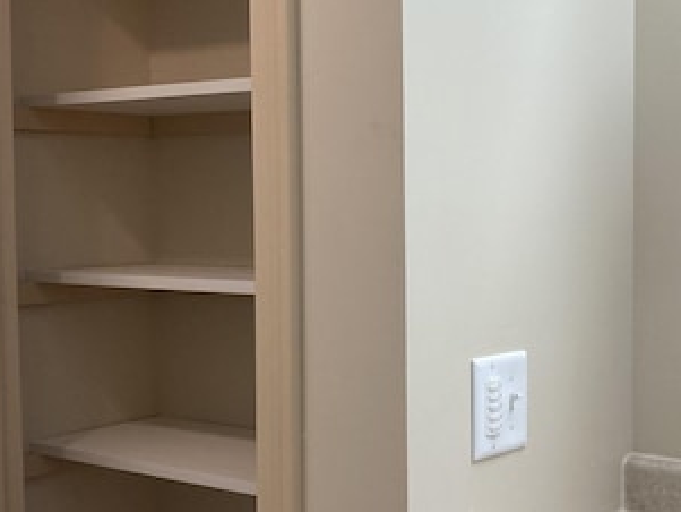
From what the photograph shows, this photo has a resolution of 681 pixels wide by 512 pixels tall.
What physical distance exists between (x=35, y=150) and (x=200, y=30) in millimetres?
376

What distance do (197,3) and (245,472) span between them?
35.2 inches

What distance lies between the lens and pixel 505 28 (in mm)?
1505

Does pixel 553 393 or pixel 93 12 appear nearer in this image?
pixel 553 393

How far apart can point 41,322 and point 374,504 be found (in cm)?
94

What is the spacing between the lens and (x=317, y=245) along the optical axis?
1.44 metres

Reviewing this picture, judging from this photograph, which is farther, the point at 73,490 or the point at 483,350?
the point at 73,490

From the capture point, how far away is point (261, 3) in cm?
147

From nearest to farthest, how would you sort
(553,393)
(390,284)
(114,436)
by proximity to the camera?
1. (390,284)
2. (553,393)
3. (114,436)

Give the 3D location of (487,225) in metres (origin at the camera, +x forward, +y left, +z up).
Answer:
(1.48, -0.19, 0.04)

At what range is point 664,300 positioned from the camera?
1764 mm

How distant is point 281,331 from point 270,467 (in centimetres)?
18

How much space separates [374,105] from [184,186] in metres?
0.97

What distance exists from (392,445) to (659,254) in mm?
614

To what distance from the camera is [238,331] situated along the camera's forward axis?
2211mm

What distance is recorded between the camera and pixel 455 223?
1432mm

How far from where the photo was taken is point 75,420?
2.20 m

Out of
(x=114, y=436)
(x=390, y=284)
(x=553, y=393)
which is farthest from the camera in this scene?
(x=114, y=436)

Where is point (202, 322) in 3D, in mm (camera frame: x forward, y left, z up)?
(2266, 262, -128)

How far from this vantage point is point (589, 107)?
168cm

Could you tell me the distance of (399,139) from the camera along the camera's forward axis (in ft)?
4.44

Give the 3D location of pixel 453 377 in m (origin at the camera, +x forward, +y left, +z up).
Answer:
(1.44, -0.14, -0.15)

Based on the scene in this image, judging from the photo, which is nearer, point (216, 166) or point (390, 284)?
point (390, 284)
